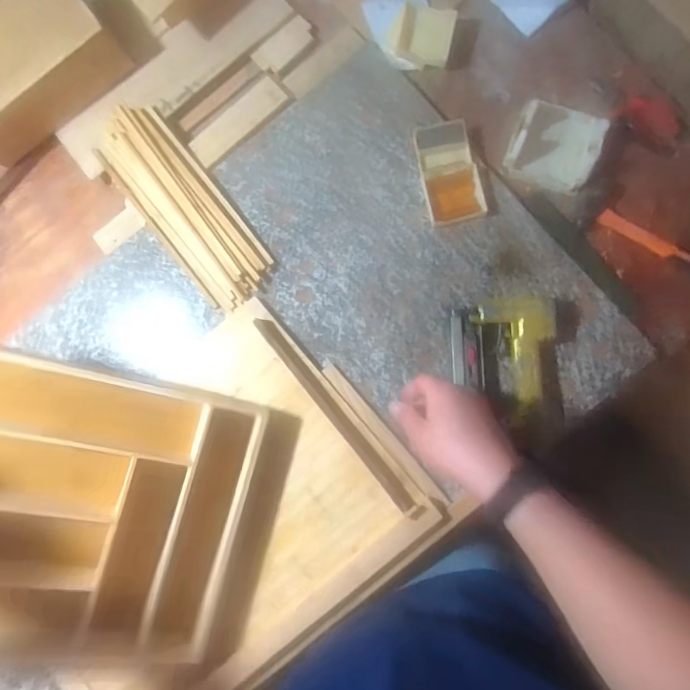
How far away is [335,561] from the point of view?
0.581 metres

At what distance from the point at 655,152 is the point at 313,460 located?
0.637 meters

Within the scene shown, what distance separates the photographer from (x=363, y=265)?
0.626 m

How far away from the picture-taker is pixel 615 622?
324mm

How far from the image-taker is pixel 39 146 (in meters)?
0.677

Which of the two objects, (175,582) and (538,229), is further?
(538,229)

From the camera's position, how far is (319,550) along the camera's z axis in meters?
0.585

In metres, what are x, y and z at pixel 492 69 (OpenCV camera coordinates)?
(0.216, -0.404, 0.648)

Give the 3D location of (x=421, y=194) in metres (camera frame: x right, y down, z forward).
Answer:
(0.108, -0.212, 0.624)

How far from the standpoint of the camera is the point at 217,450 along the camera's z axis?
21.71 inches

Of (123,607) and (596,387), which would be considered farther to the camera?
(596,387)

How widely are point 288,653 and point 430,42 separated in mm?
850

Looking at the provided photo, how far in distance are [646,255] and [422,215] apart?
12.19 inches

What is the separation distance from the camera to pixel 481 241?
2.015 feet

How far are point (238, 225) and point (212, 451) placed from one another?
1.034 ft

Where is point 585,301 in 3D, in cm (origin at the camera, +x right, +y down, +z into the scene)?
(32.3, -5.8, 59.5)

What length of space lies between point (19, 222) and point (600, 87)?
2.936 feet

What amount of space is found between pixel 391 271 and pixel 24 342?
549 millimetres

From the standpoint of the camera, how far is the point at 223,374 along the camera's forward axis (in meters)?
0.616

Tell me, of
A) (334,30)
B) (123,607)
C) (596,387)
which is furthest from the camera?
(334,30)

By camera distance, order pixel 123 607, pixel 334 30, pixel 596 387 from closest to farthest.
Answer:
pixel 123 607 < pixel 596 387 < pixel 334 30

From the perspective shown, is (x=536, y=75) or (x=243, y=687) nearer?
(x=243, y=687)

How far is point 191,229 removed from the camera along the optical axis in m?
0.630
